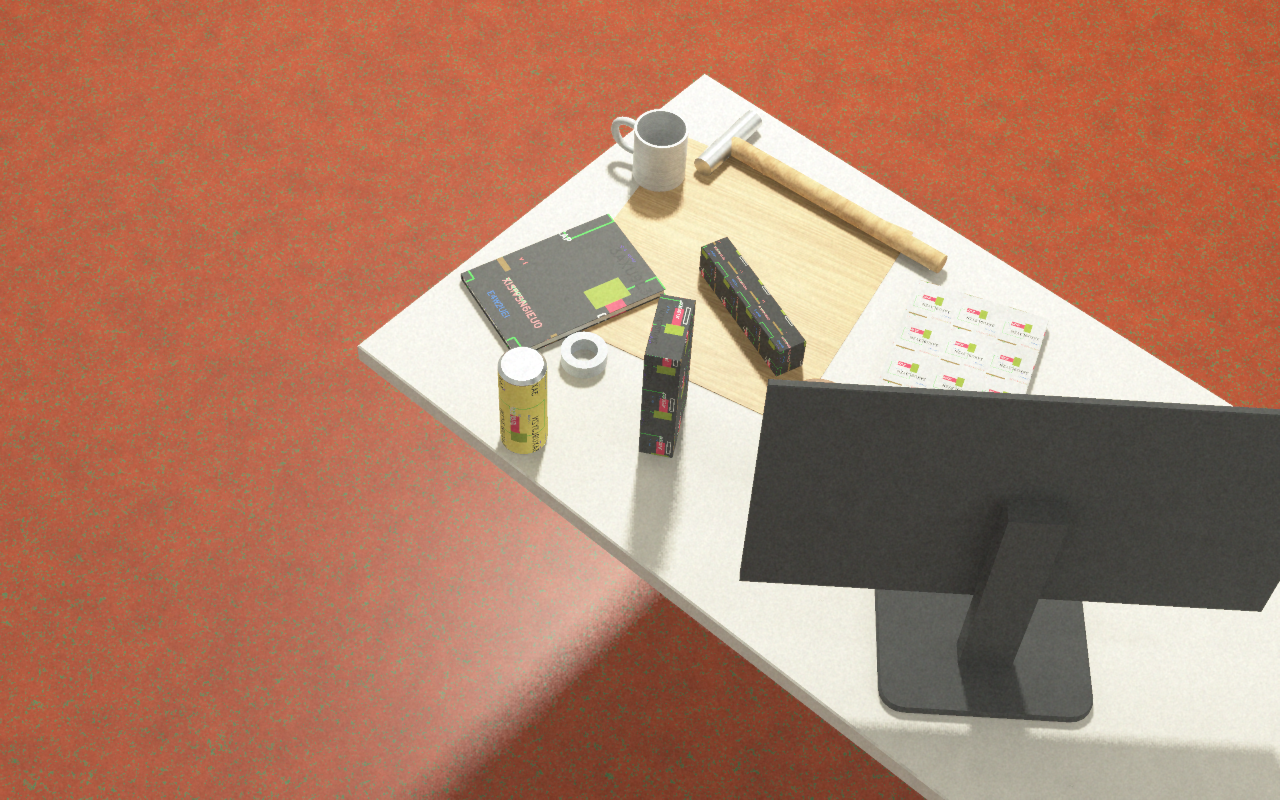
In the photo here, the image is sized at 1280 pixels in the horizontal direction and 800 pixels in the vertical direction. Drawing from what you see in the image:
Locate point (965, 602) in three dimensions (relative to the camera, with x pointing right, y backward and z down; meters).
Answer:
(0.344, -1.964, 0.214)

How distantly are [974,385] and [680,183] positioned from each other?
460 millimetres

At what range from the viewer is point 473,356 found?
2.151 meters

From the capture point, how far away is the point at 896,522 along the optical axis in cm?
176.0

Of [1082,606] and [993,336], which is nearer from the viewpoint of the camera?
[1082,606]

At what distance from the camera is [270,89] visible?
11.154 feet

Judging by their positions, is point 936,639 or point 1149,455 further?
point 936,639

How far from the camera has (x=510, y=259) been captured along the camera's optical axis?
222.4 cm

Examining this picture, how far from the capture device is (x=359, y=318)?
3085 mm

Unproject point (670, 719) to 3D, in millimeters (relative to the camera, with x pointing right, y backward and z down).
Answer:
(44, -2664, 458)

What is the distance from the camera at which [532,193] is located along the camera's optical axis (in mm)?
3268

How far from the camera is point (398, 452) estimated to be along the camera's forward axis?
9.601ft

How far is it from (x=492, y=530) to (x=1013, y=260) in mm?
1043

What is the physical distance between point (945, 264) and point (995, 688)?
58.2cm

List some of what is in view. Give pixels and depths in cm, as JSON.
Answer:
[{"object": "box", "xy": [752, 306], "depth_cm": 214.9}]

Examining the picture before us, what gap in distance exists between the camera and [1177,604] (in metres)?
1.854

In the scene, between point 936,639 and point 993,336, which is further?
point 993,336

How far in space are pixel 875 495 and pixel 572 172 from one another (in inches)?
66.34
